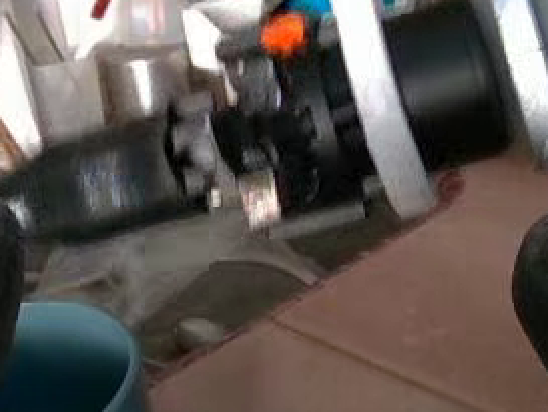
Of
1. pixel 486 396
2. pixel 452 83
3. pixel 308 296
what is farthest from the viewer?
pixel 308 296

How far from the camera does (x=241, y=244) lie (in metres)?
0.63

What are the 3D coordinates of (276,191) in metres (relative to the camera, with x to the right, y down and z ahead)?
(0.000, -0.004, 0.212)

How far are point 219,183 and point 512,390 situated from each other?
192 millimetres

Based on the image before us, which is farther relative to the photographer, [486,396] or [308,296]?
[308,296]

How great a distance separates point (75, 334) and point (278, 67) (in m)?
0.11

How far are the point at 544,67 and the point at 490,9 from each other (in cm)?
1.9

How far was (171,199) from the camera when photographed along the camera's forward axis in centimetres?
22.0

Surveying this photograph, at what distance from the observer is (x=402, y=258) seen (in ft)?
1.52

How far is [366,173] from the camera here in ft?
0.71

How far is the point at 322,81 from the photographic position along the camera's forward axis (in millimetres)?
213

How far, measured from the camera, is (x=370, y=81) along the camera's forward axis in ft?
0.66

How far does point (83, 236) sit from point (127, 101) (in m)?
0.54

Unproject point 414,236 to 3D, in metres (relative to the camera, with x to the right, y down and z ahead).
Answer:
(0.082, 0.017, 0.488)

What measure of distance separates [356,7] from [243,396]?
212 mm

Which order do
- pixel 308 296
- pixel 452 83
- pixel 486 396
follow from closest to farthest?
pixel 452 83
pixel 486 396
pixel 308 296

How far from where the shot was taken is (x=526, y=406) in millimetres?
339

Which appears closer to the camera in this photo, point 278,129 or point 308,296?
point 278,129

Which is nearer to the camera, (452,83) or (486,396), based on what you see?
(452,83)

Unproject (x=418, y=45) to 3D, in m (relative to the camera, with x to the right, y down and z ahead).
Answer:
(0.036, -0.041, 0.206)

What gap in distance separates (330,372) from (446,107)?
0.20 metres

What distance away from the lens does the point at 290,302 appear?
1.427 feet

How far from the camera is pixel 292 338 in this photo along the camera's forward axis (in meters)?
0.40
